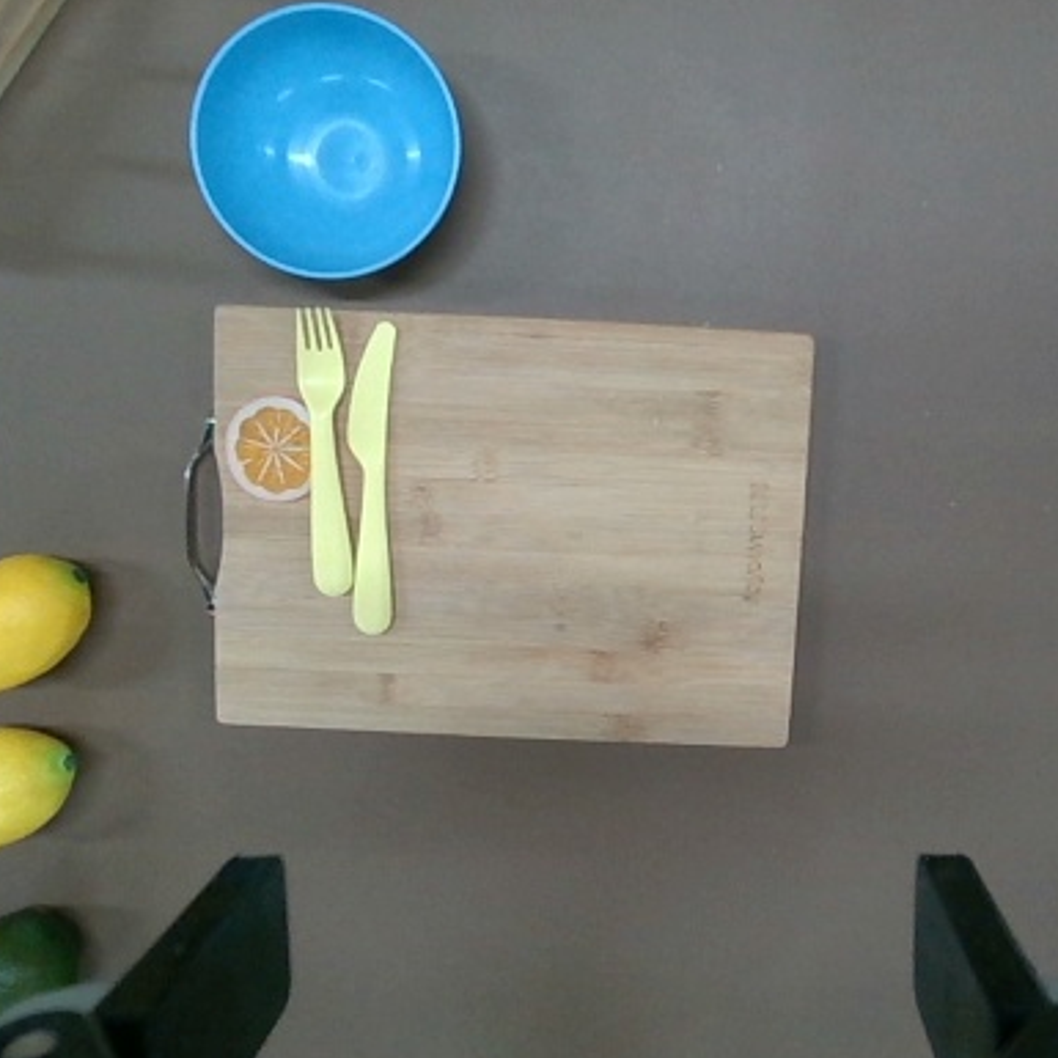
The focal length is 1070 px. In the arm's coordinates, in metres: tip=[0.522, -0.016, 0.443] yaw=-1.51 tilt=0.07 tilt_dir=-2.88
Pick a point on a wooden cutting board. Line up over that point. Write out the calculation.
Wooden cutting board: at (597, 479)
Going straight down, the gripper lands at: (642, 467)
Offset right in the picture ≈ -0.025 m
Offset up in the picture ≈ -0.006 m
Picture right, in the arm's axes = (cos(yaw), sin(yaw)) = (cos(-1.51), sin(-1.51)) = (0.061, -0.998)
Picture up, in the arm's axes = (-sin(yaw), cos(yaw)) = (0.998, 0.061)
Move = offset right × picture right + offset up × picture up = -0.025 × (0.061, -0.998) + (-0.006) × (0.998, 0.061) = (-0.008, 0.025) m
New position = tip + move = (0.522, -0.016) + (-0.008, 0.025) = (0.514, 0.009) m
Length of the move = √((-0.008)² + 0.025²) = 0.026 m
Lined up before the move (within 0.02 m)? 0.026 ≥ 0.02, so no
